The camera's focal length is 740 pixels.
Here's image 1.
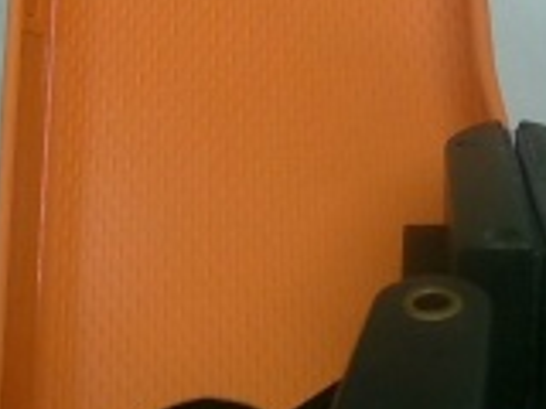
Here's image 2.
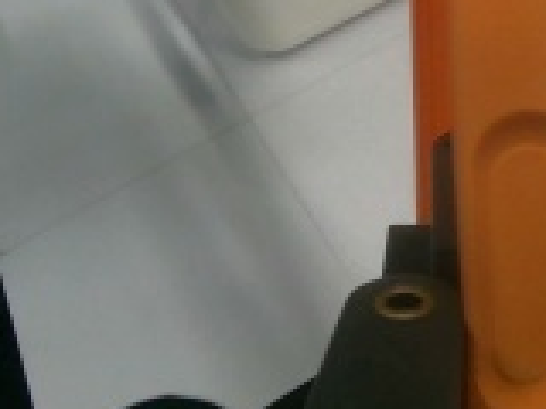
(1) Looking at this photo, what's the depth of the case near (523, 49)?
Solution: The z-distance from the camera to the case near (523, 49) is 0.059 meters.
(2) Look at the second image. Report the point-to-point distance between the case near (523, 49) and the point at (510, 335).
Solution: Measured in 3D, the distance from the case near (523, 49) to the point at (510, 335) is 0.027 meters.
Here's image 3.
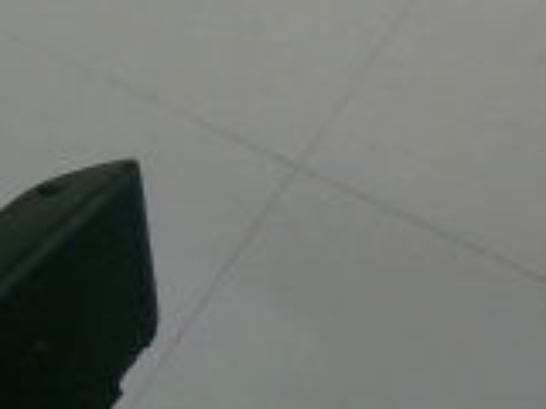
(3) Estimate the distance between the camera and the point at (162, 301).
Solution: Judging by eye, the point at (162, 301) is 0.221 meters from the camera.
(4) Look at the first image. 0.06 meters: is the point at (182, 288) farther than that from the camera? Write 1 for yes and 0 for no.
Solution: 1
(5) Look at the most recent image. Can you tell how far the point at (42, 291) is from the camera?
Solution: The depth of the point at (42, 291) is 0.077 meters.
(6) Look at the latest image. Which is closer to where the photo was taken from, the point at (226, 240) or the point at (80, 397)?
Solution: Weighing the point at (226, 240) against the point at (80, 397) for camera distance, the nearer is the point at (80, 397).
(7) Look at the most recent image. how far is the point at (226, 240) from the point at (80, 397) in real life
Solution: The 3D distance between the point at (80, 397) and the point at (226, 240) comes to 0.140 meters.
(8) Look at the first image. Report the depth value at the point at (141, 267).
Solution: Seen from the camera, the point at (141, 267) lies at a depth of 0.109 meters.
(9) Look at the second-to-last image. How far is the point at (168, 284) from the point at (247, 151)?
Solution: The segment joining the point at (168, 284) and the point at (247, 151) has a length of 0.060 meters.
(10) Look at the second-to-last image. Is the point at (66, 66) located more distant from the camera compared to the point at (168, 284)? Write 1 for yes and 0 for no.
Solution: 1
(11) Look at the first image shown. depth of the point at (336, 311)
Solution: The range from the camera to the point at (336, 311) is 0.104 meters.
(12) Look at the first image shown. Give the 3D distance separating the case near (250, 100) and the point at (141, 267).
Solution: Straight-line distance, the case near (250, 100) to the point at (141, 267): 0.028 meters.
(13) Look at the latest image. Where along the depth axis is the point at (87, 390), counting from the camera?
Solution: Along the camera's viewing axis, the point at (87, 390) is 0.085 meters out.
